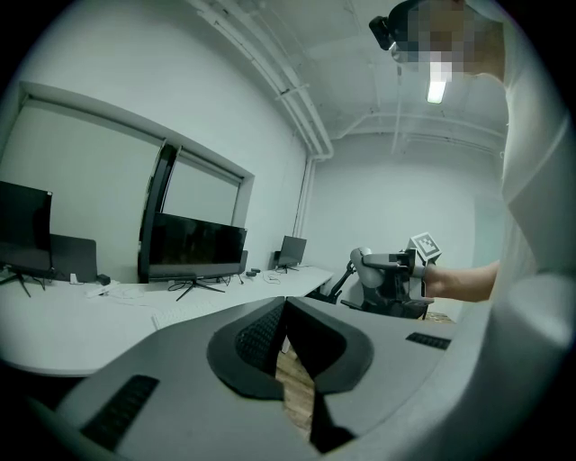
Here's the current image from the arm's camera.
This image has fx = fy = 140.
closer to viewer the spot at pixel (205, 298) vs the spot at pixel (217, 201) ... spot at pixel (205, 298)
estimated depth of the spot at pixel (274, 174) (cm) ... 157.3
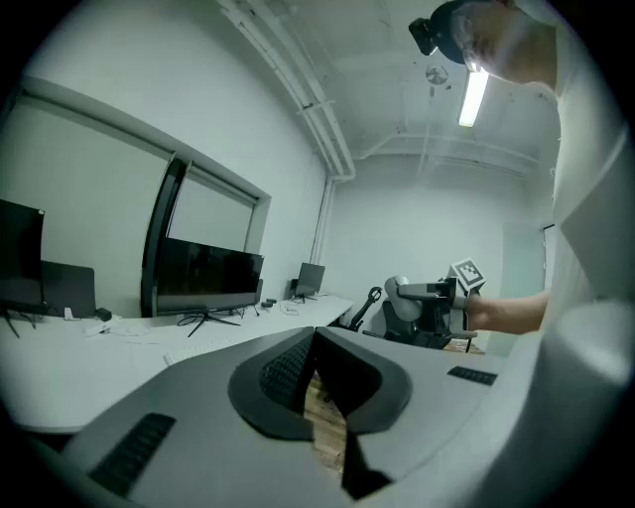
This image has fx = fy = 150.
closer to viewer the spot at pixel (424, 247) vs the spot at pixel (447, 320) ... spot at pixel (447, 320)
estimated depth of the spot at pixel (409, 229) (cm) ... 202.4
